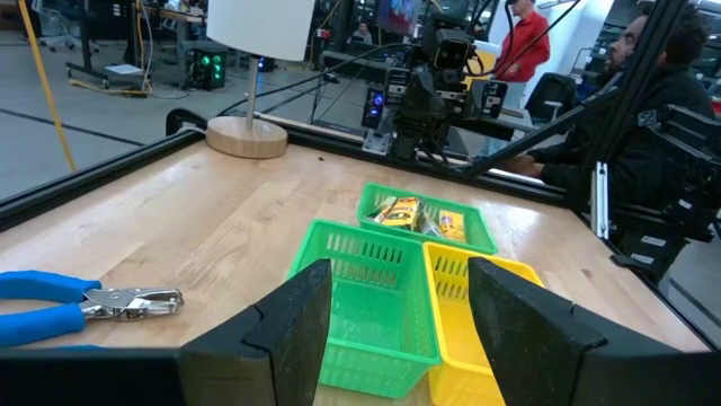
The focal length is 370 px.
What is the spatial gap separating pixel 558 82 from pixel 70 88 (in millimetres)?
4941

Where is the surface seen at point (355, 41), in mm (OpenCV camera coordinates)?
(-31, -637, 1390)

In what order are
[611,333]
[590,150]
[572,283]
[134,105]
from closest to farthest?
[611,333], [572,283], [590,150], [134,105]

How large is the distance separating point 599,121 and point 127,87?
4269 millimetres

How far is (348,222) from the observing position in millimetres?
489

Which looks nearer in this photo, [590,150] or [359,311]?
[359,311]

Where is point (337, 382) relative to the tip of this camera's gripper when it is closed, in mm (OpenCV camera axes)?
(-29, 105, 147)

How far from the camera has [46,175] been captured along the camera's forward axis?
2171 mm

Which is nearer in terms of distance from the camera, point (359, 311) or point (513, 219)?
point (359, 311)

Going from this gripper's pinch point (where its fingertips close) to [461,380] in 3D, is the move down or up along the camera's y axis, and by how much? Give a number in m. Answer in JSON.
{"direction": "down", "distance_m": 0.097}

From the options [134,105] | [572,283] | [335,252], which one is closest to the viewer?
[335,252]

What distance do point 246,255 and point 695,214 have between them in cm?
85.3

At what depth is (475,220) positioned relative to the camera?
456mm

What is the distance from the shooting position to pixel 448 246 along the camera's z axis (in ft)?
1.187

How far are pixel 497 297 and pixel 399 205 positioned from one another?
1.115 feet

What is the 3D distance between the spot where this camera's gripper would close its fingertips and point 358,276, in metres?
0.276

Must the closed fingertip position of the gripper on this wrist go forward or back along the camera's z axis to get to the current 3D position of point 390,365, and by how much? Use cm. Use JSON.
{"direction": "forward", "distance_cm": 12.8}

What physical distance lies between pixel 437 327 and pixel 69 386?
0.238 m

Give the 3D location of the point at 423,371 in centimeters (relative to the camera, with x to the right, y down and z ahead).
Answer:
(3.9, 10.7, 23.8)

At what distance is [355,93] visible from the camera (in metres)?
3.155

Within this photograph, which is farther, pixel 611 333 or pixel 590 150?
pixel 590 150

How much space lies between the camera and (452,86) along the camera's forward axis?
0.536 m

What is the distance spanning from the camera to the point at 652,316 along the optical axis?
43.1 centimetres

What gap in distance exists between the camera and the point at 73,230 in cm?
35.5

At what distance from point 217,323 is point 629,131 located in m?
0.849

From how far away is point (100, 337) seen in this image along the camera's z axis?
0.255 meters

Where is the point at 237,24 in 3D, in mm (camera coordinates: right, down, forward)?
(-187, -271, 536)
